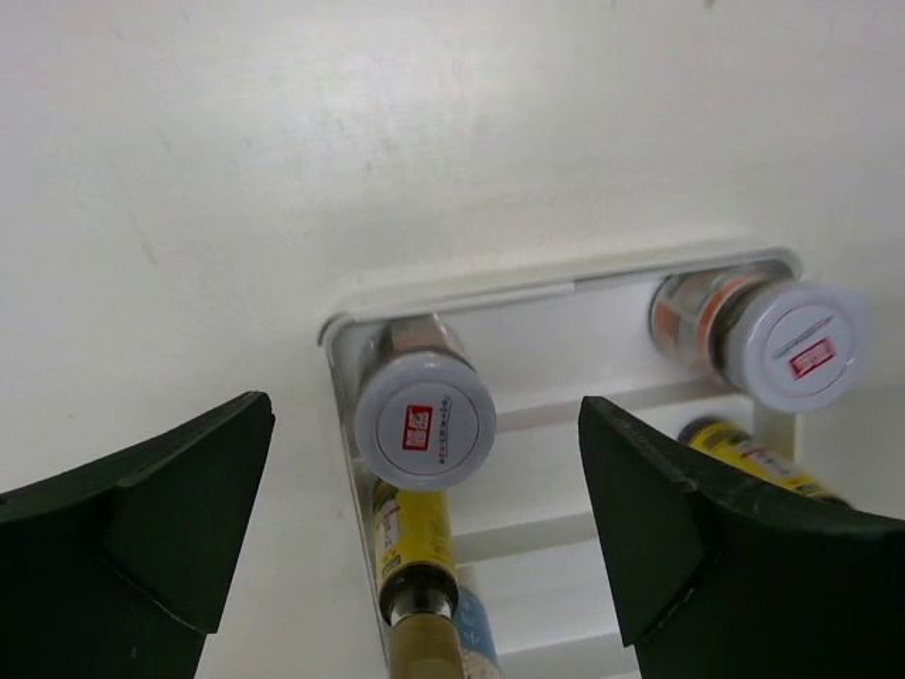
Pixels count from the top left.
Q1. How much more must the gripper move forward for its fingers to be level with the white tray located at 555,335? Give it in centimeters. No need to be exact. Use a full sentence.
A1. In the gripper's forward direction, the gap from the tips to the white tray located at 555,335 measures 14 cm.

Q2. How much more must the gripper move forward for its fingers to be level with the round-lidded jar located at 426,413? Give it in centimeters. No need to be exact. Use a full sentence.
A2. In the gripper's forward direction, the gap from the tips to the round-lidded jar located at 426,413 measures 4 cm.

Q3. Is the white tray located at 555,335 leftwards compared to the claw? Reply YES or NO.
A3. NO.

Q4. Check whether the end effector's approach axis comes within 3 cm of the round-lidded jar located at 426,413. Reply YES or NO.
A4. NO.

